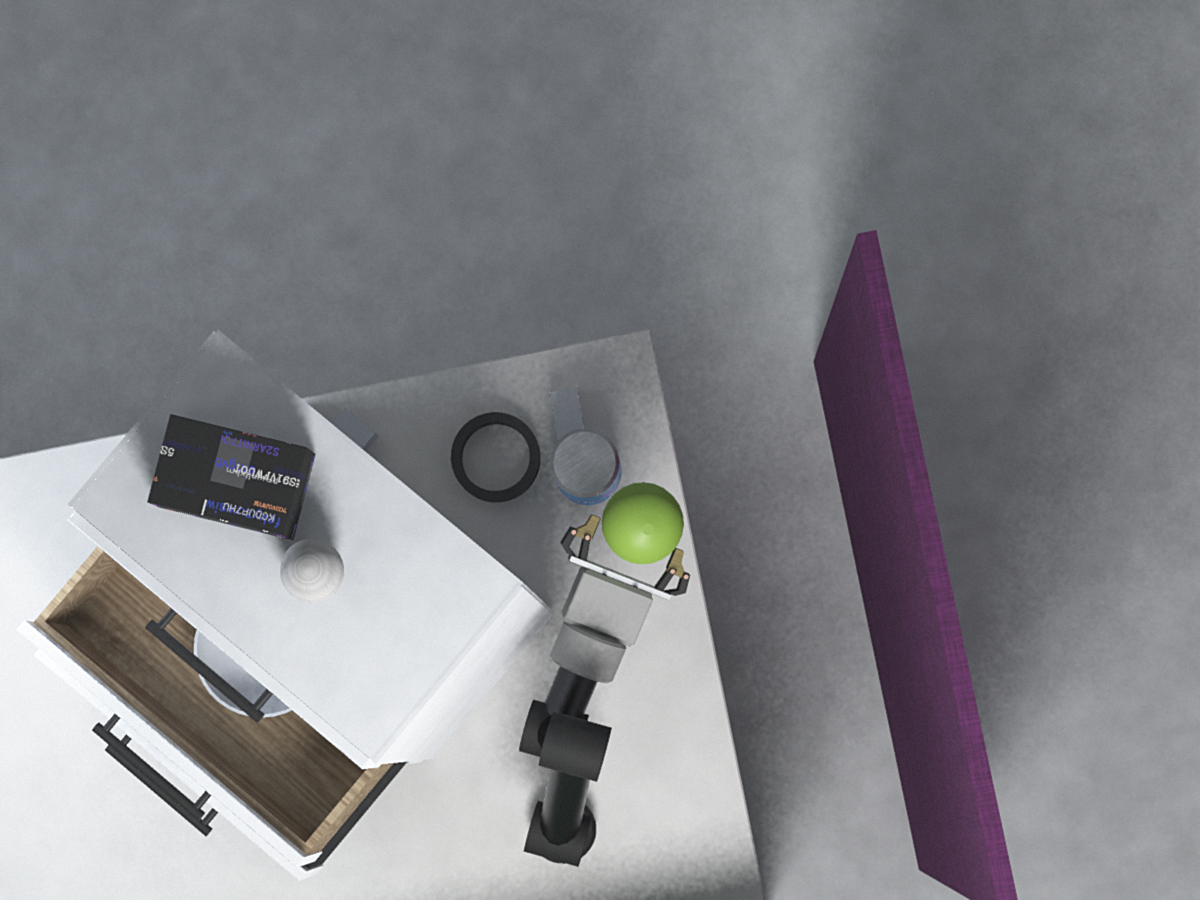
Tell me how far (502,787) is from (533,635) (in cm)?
17.1

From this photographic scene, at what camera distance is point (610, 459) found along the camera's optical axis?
114.92 inches

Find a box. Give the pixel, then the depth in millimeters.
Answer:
[231, 477], 2414 millimeters

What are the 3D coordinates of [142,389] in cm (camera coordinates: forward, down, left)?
(372.1, -8.2, 62.1)

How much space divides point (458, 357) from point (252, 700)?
3.545ft

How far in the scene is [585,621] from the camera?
2774mm

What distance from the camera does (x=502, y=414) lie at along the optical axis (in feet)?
9.889

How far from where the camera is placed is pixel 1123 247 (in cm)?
370.0

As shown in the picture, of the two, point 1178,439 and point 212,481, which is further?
point 1178,439

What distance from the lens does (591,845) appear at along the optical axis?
9.696 feet

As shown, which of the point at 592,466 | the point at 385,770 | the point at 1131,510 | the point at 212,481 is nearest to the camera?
the point at 212,481

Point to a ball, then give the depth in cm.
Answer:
[312, 570], 240.5 cm

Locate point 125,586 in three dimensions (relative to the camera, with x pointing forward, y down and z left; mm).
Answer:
(2743, 137, 475)

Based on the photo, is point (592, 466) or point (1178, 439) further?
point (1178, 439)

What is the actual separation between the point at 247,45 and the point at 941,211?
977mm

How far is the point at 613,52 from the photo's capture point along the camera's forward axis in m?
3.749

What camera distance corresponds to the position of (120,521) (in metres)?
2.472

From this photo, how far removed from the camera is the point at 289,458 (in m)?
2.414

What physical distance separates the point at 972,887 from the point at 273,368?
51.10 inches
